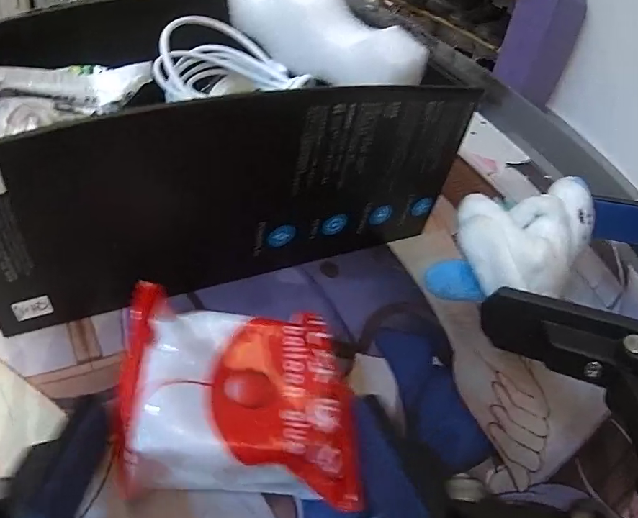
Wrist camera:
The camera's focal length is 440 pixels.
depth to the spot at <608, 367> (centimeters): 10
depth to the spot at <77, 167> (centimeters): 9
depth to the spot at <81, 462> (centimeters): 8
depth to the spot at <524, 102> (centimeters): 38
